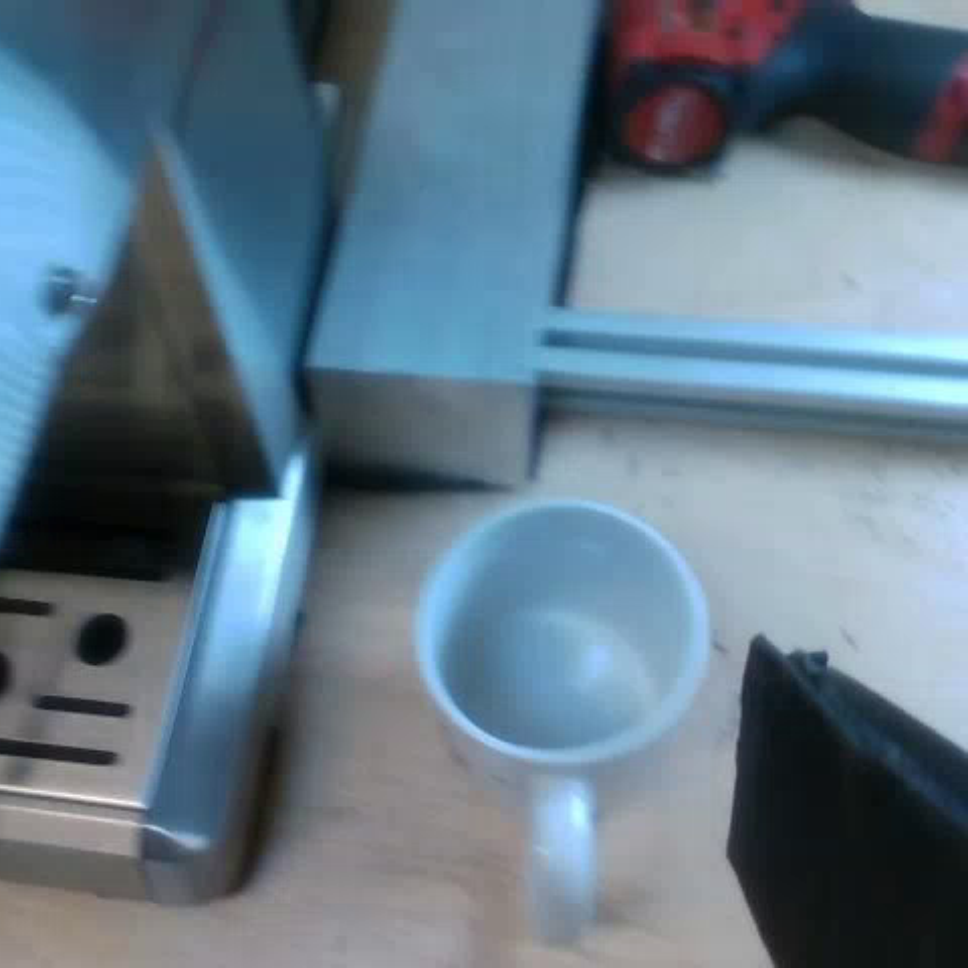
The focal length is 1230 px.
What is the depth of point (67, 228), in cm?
25.5
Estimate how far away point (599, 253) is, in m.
0.520
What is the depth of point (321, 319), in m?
0.430
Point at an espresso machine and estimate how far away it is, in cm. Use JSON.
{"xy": [3, 243], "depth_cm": 23.4}
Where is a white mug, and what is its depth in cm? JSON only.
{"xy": [561, 620], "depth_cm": 43.0}
